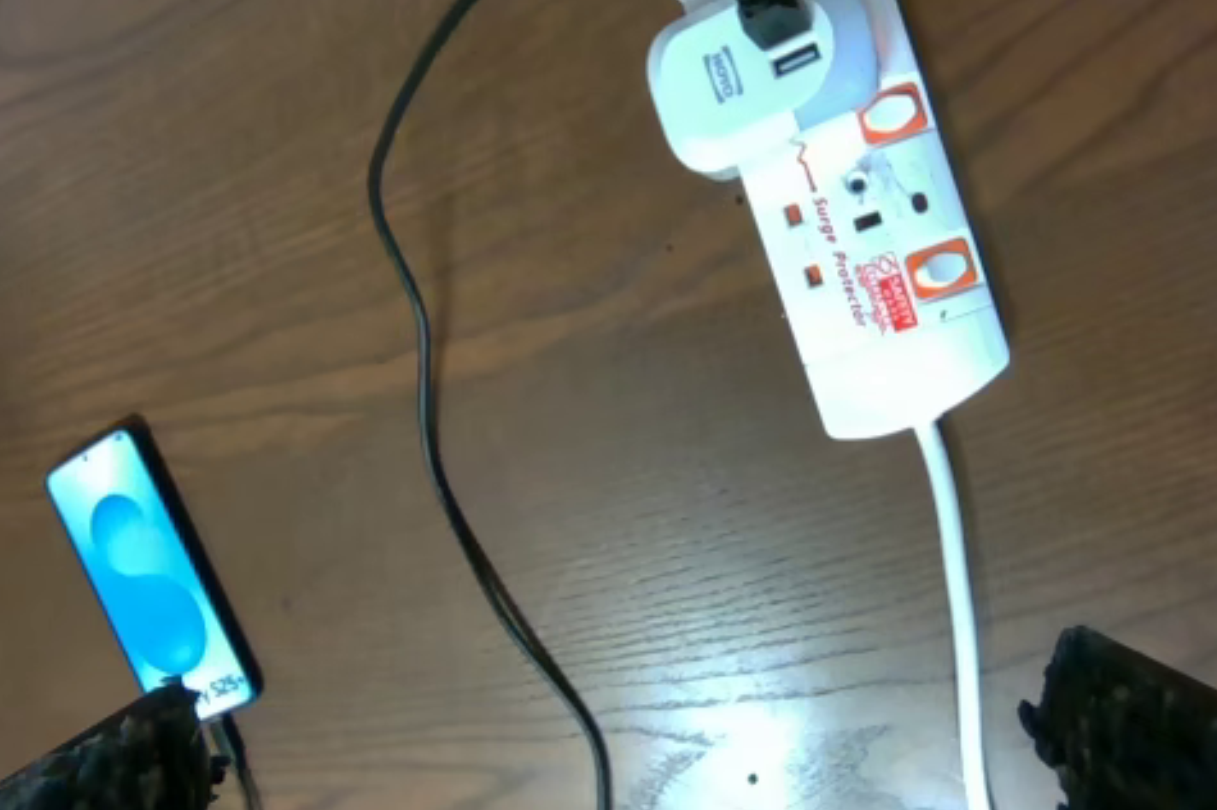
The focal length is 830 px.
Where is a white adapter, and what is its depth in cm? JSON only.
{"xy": [800, 114], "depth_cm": 25.1}
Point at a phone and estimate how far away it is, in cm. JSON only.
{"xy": [114, 493], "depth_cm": 43.4}
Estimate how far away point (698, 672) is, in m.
0.35
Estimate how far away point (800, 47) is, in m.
0.25
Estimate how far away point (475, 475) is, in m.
0.37
